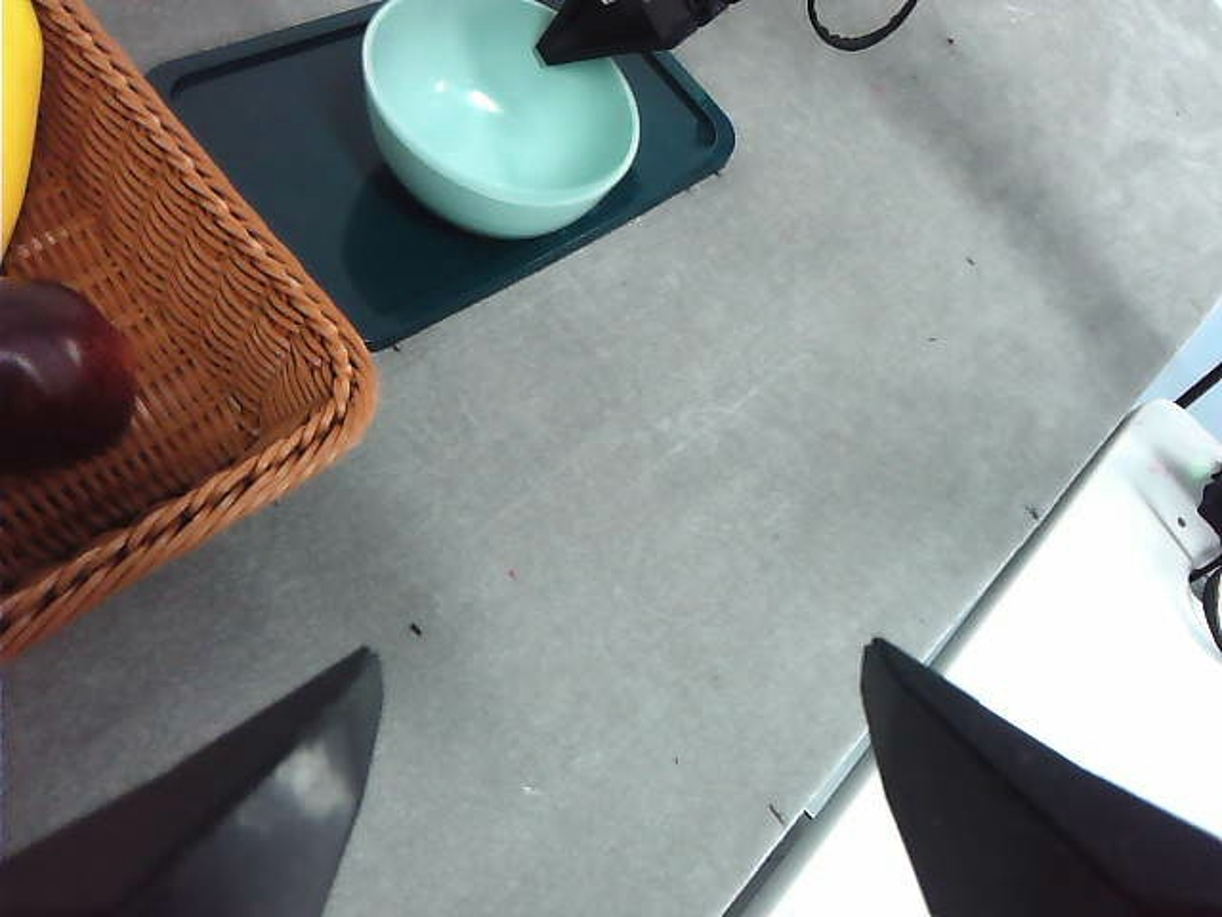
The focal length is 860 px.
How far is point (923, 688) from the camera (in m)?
0.104
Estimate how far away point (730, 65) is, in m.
0.521
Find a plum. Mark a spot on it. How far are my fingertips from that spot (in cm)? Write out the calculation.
Where the fingertips would meet: pixel (632, 668), depth ≈ 12.3 cm
Plum: pixel (58, 373), depth ≈ 25.8 cm
Forward = object depth − fingertip depth = 25.8 − 12.3 = 13.5 cm
Right of the fingertips ≈ -16.9 cm
Down from the fingertips ≈ -5.5 cm
Straight-line distance = √(forward² + right² + down²) = √(13.5² + (-16.9)² + (-5.5)²) = 22.3 cm
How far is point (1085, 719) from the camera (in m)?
0.408
